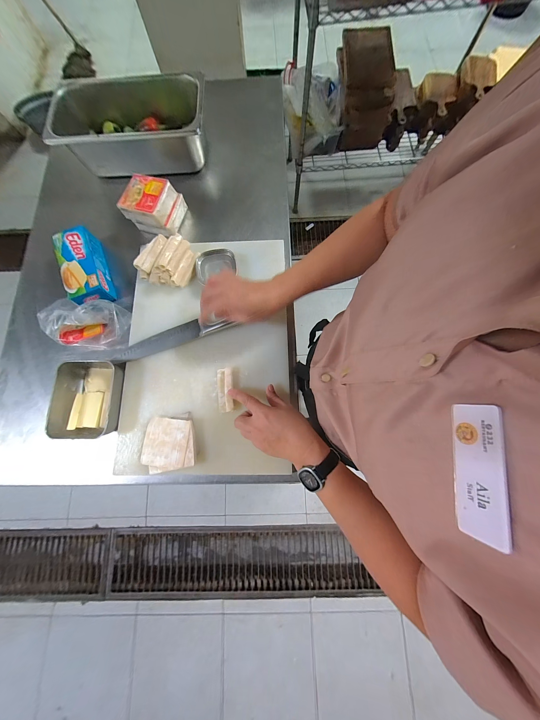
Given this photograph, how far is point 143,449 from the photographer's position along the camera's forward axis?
15.30 inches

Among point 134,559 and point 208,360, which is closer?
point 208,360

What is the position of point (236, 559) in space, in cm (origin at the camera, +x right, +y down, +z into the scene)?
(-18.8, 111.7, 129.3)

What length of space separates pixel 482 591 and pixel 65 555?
1979 millimetres

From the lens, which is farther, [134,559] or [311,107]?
[134,559]

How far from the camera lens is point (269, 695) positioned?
41.67 inches

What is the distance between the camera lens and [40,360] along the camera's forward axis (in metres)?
0.466

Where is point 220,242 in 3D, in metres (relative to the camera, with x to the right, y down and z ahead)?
(-0.105, -0.252, 0.493)

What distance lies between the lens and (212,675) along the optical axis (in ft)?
3.489

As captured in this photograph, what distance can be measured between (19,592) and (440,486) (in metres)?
1.999

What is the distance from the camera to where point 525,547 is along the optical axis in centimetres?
11.8

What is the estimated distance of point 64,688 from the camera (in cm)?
105.0

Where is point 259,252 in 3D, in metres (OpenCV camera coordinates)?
(-0.022, -0.231, 0.495)

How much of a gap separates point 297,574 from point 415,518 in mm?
1459

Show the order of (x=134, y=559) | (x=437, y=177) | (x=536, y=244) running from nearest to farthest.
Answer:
(x=536, y=244) → (x=437, y=177) → (x=134, y=559)

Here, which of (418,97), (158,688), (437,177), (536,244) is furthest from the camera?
(418,97)

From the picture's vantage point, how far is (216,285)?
1.193 ft

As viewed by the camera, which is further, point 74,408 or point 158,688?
point 158,688

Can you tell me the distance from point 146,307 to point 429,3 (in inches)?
54.17

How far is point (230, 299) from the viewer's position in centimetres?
34.0

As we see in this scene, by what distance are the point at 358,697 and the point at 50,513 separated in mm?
1762

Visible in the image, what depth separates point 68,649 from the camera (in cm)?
108.7

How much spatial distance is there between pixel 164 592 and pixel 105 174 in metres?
1.705
